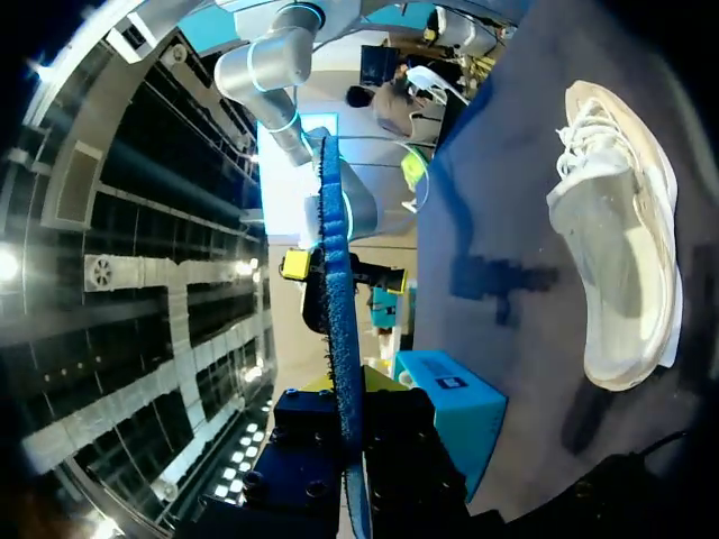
[request] Does the insole at 337,336 appear closer to the camera than point 211,270 in this picture?
[reply] yes
[request] So which is further, point 370,119 or point 249,441?
[reply] Point 249,441 lies farther out.
[request] How far does the camera sit from point 243,330? [feet]
[reply] Approximately 19.4 ft.
[request] What's the 3D distance the insole at 337,336 to point 211,270? [feet]
[reply] 18.8 ft
[request] How far is point 278,354 from where the picture was taken? [feet]
[reply] The camera is 8.3 ft from point 278,354.
[request] Would point 402,217 be farther from the viewpoint than point 248,412?
[reply] no
